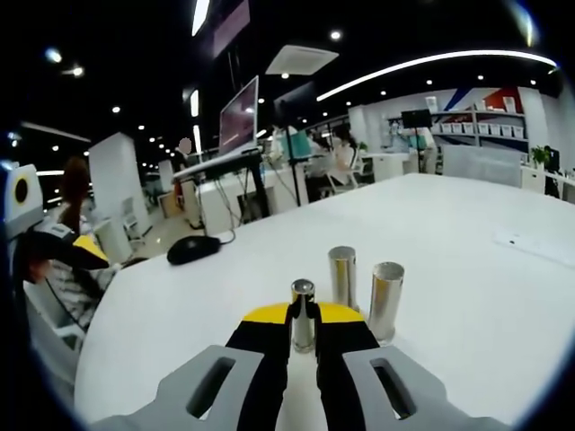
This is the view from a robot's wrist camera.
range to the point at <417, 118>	2.63 m.
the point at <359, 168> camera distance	3.33 m.
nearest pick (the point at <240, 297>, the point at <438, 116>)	The point at <240, 297>.
